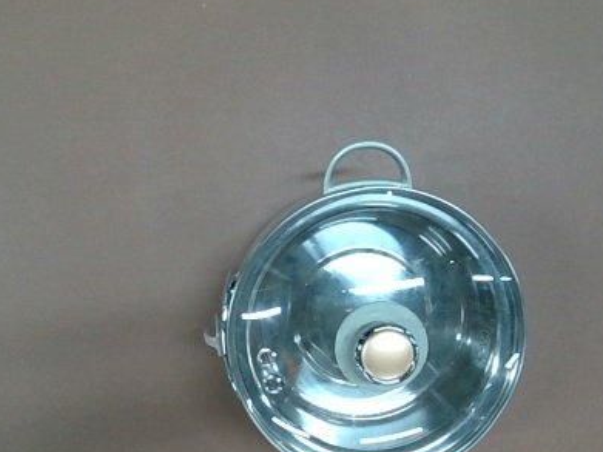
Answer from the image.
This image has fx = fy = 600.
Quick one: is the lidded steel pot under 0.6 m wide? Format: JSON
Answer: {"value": true}
